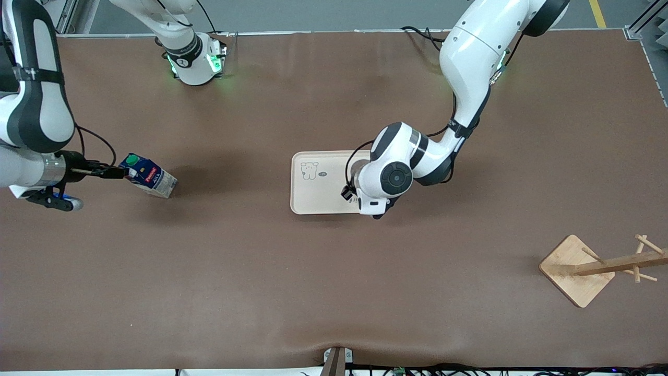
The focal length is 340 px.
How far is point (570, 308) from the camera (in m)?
0.985
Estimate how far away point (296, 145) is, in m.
1.190
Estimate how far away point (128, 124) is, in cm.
122.8
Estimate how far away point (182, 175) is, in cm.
115.9
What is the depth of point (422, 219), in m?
1.085
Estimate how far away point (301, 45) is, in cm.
132.9
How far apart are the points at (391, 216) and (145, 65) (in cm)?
109.6
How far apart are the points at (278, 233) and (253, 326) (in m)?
0.277
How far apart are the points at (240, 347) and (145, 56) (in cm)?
112.7
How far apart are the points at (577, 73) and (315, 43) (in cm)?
99.2
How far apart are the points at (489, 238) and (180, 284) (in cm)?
95.4
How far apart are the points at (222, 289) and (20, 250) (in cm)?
65.7
